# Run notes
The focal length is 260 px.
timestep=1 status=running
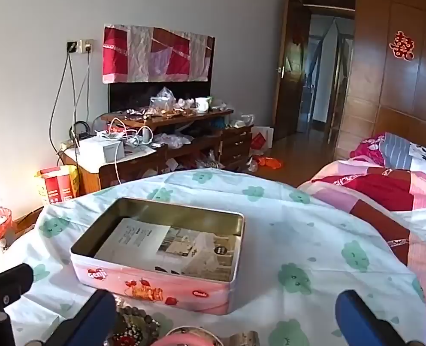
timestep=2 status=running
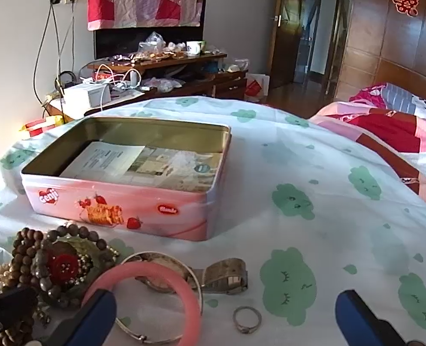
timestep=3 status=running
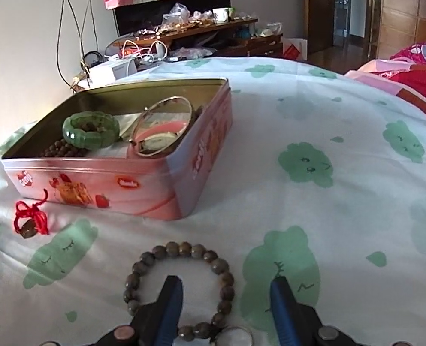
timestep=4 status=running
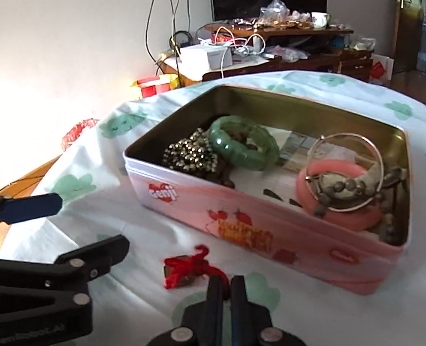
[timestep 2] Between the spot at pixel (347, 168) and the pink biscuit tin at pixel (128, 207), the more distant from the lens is the spot at pixel (347, 168).
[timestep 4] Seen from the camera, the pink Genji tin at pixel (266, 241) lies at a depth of 0.15 metres.
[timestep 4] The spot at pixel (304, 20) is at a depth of 1.26 metres.
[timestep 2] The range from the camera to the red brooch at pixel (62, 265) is 0.15 metres.
